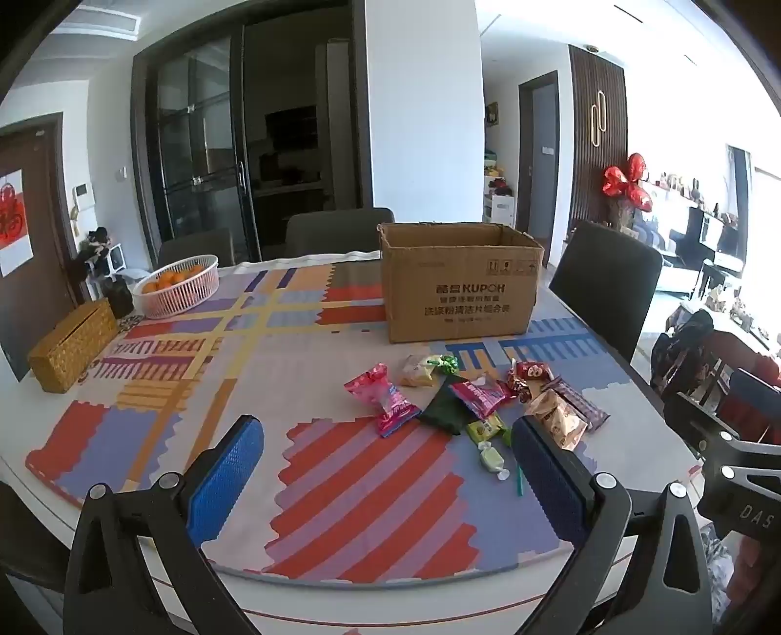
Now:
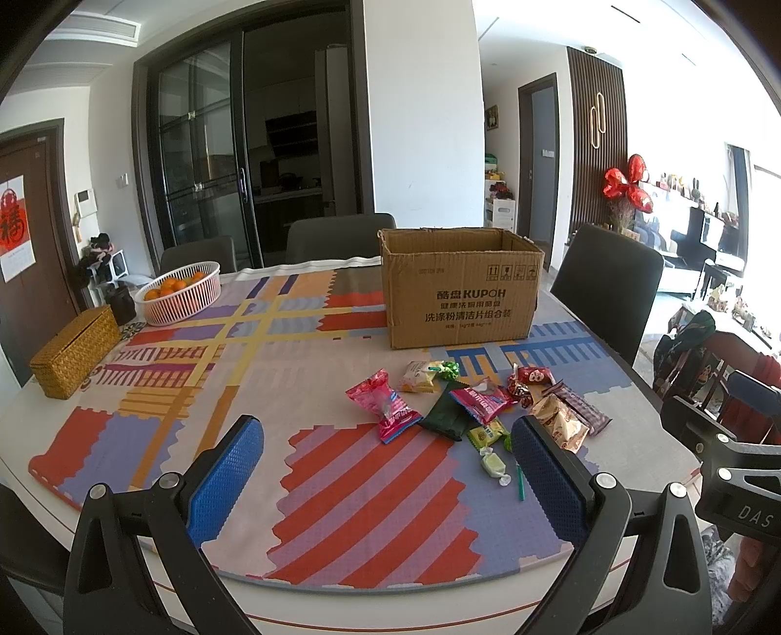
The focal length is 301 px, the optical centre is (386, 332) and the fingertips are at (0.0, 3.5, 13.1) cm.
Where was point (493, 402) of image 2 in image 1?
[491, 397]
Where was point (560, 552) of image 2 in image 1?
[559, 548]
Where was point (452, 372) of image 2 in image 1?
[450, 366]
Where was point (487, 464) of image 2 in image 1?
[486, 458]
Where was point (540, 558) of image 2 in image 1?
[539, 553]
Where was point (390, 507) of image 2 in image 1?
[389, 501]
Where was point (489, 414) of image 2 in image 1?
[487, 409]
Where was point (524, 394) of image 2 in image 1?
[522, 389]
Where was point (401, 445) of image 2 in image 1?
[399, 439]
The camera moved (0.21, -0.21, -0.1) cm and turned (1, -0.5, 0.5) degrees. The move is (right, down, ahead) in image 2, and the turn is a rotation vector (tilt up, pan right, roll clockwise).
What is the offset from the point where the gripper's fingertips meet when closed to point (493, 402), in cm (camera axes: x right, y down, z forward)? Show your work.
Match in image 1: (491, 397)
Lens distortion: small
Without the rotation = (491, 397) rotated by (-1, 0.5, -0.5) degrees = (495, 402)
Disparity in x = 495 - 493 = 2 px, too small to triangulate
Estimated depth ≈ 31.8 cm
Right of the camera ≈ 12.0 cm
Down from the camera ≈ 7.9 cm
From the fingertips = (right, down, depth) - fingertips = (12.0, 7.9, 31.8) - (0.0, 3.5, 13.1) = (12.0, 4.4, 18.7) cm
Would the fingertips close on that exact spot? no
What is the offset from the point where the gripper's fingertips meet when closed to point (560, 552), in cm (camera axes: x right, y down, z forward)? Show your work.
Match in image 1: (559, 548)
Lens distortion: too large to triangulate
Estimated depth ≈ 17.3 cm
Right of the camera ≈ 15.0 cm
Down from the camera ≈ 18.9 cm
From the fingertips = (right, down, depth) - fingertips = (15.0, 18.9, 17.3) - (0.0, 3.5, 13.1) = (15.0, 15.4, 4.2) cm
Would the fingertips close on that exact spot? no
